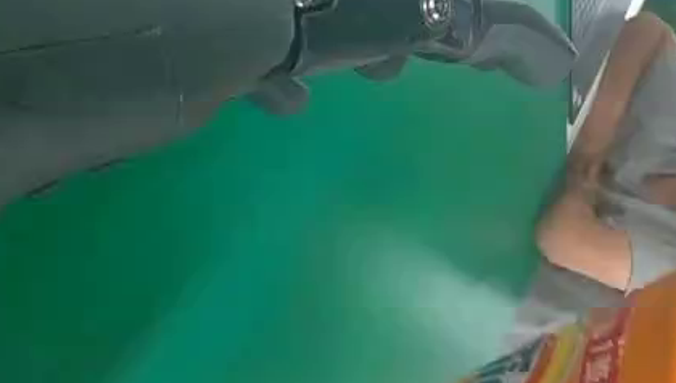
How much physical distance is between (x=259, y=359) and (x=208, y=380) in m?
0.05

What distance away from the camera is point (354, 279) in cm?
51.9

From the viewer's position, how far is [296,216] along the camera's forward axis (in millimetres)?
444

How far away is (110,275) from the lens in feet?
1.07

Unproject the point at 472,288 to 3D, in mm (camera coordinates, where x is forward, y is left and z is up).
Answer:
(746, -149, -108)

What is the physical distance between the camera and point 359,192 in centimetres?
50.5

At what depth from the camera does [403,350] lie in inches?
24.06

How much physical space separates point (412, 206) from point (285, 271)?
0.579ft

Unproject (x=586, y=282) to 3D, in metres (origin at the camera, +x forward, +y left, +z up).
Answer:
(0.907, -0.341, -0.124)

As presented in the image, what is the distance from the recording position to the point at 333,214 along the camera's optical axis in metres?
0.48

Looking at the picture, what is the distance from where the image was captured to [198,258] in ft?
1.22

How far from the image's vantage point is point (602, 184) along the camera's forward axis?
38.65 inches

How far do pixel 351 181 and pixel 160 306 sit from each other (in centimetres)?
18.4

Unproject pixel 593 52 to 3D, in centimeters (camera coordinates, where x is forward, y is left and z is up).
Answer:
(99.7, -37.5, 20.5)

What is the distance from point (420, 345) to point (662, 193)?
19.12 inches

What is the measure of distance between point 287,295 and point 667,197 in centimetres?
67.8

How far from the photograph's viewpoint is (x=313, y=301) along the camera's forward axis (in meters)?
0.47
